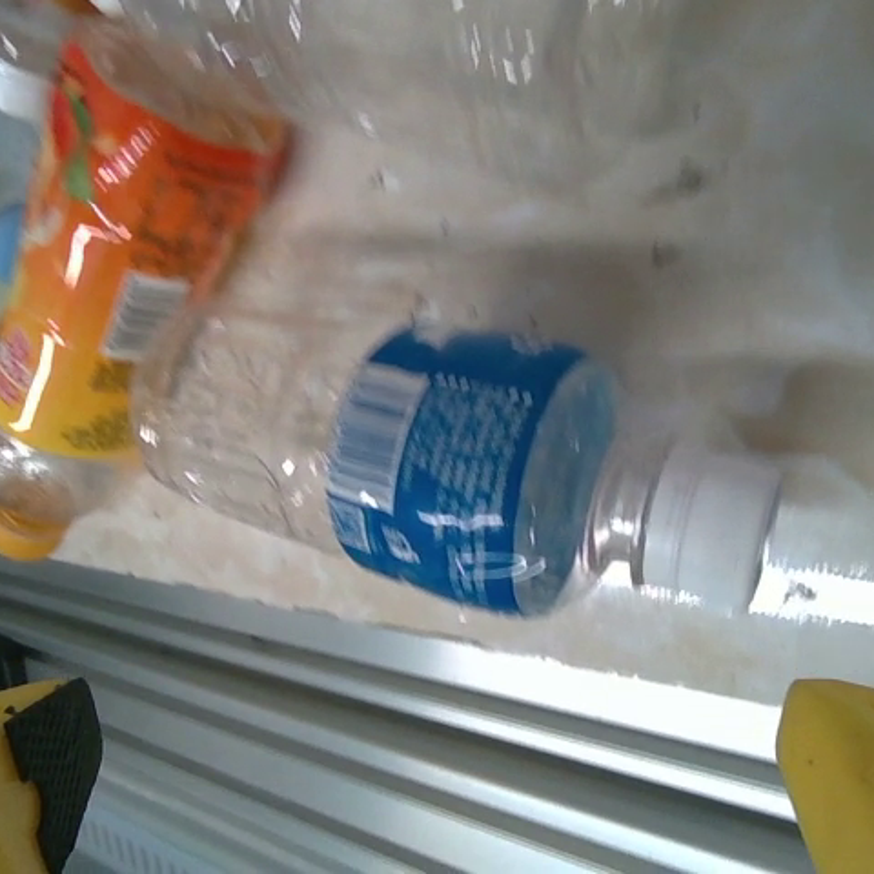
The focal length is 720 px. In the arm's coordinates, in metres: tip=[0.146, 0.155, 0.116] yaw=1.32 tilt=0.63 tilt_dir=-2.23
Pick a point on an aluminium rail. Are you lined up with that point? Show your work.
Aluminium rail: at (399, 712)
Where the gripper would land if it went straight down: (609, 565)
Offset right in the picture ≈ -0.089 m
Offset up in the picture ≈ -0.089 m
Picture right, in the arm's axes = (cos(yaw), sin(yaw)) = (cos(1.32), sin(1.32)) = (0.248, 0.969)
Picture up, in the arm's axes = (-sin(yaw), cos(yaw)) = (-0.969, 0.248)
Move = offset right × picture right + offset up × picture up = -0.089 × (0.248, 0.969) + (-0.089) × (-0.969, 0.248) = (0.064, -0.108) m
Target = tip + move = (0.146, 0.155) + (0.064, -0.108) = (0.210, 0.047) m
Length of the move = √(0.064² + (-0.108)²) = 0.126 m
Lined up (within 0.02 m)? 0.126 ≥ 0.02, so no
